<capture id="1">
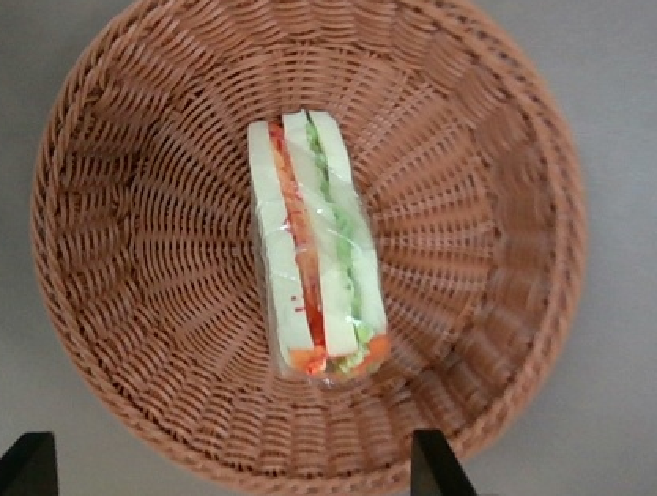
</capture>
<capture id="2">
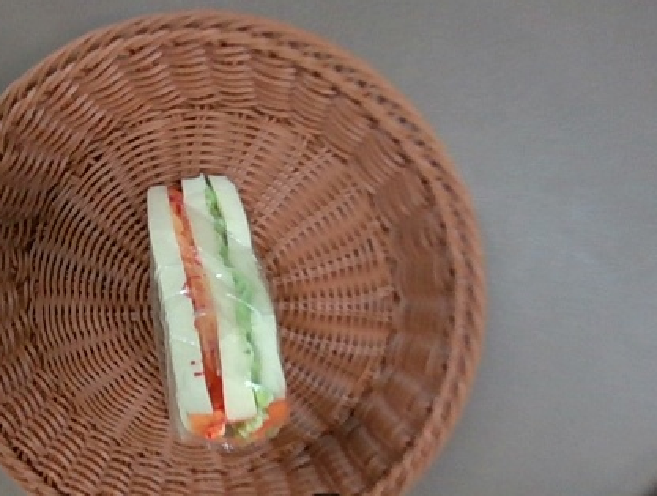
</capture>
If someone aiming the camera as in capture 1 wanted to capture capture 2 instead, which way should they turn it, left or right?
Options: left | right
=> right
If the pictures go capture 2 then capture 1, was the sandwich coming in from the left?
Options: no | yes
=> yes
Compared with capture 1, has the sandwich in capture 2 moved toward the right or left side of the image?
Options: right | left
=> left
